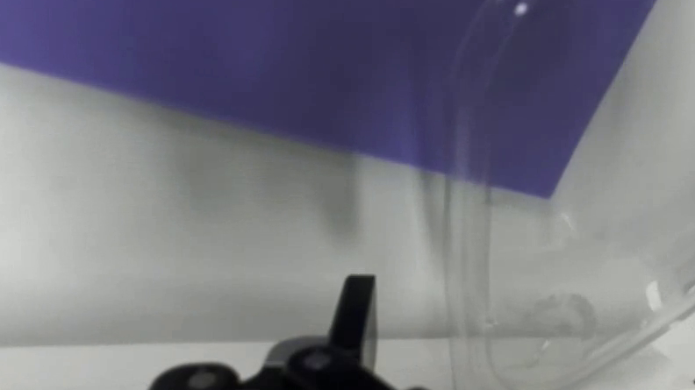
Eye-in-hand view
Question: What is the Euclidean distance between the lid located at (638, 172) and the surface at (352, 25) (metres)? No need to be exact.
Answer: About 0.13 m, straight-line.

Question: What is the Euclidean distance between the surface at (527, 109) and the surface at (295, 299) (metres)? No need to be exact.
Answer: About 0.09 m, straight-line.

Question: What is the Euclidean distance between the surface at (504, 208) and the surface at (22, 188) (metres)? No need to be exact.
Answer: About 0.14 m, straight-line.

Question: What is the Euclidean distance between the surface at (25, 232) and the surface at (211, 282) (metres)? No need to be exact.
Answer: About 0.05 m, straight-line.

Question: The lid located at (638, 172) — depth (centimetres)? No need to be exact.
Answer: Approximately 23 cm.

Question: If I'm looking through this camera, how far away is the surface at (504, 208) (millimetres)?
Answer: Close to 213 mm.

